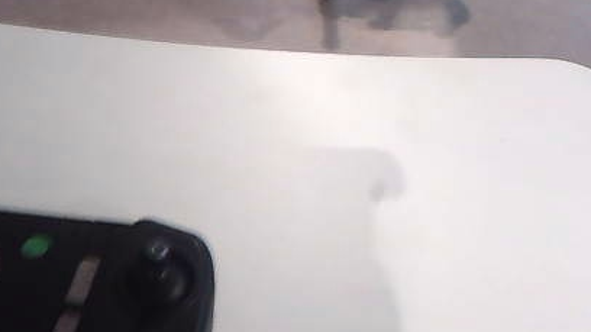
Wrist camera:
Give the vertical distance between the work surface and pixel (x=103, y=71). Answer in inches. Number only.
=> 0.0
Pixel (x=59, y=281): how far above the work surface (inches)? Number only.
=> 1.1
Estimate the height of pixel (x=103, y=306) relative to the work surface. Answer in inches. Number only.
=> 1.5
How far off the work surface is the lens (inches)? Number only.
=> 9.9
